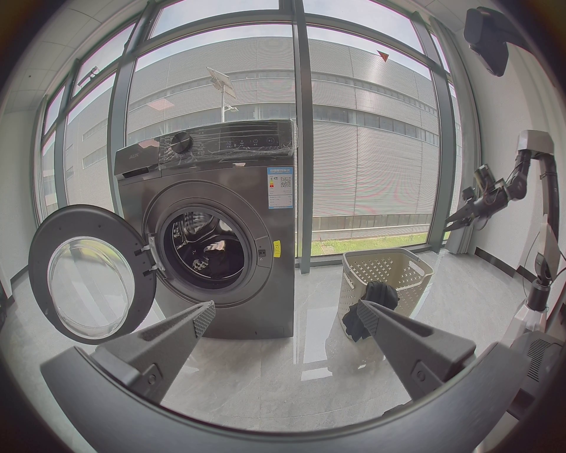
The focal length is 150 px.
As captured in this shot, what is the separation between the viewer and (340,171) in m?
1.002

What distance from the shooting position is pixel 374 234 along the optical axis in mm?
1209

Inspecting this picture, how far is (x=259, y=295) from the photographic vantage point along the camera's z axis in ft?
1.679

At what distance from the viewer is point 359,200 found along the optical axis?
108.5cm

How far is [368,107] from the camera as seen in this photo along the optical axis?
846 mm

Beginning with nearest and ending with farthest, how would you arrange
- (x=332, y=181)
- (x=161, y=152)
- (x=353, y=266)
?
1. (x=161, y=152)
2. (x=353, y=266)
3. (x=332, y=181)

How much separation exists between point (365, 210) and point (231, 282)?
1.078 meters

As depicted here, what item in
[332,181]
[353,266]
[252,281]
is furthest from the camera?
[332,181]

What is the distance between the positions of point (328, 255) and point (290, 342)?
2.573ft

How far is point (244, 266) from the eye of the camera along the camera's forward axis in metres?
0.478

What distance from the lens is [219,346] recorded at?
0.560m

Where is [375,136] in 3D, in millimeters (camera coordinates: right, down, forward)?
(685, -656, 929)

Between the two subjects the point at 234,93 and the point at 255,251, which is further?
the point at 234,93

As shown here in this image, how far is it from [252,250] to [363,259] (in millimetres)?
560

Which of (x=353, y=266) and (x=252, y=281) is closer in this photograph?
(x=252, y=281)

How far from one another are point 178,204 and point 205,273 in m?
0.299

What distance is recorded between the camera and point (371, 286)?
0.443 m

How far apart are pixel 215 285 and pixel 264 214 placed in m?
0.338

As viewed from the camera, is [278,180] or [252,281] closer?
[278,180]

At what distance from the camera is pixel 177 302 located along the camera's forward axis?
504 millimetres

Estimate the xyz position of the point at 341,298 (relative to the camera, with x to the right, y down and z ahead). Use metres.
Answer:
(0.290, 0.359, 0.689)

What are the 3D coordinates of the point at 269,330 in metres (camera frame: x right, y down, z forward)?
(-0.055, 0.448, 0.579)

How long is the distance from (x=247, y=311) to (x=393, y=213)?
4.345 ft
